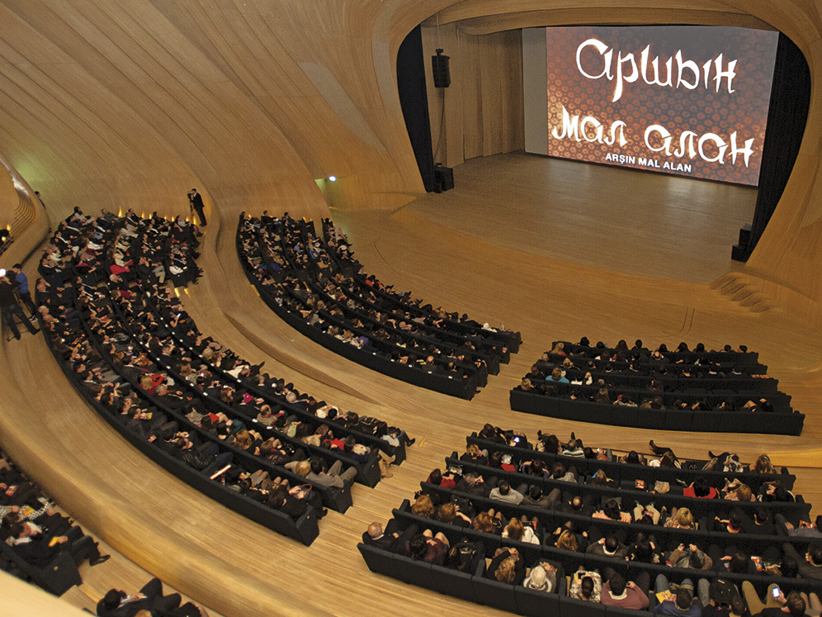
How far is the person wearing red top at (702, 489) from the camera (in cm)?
541.0
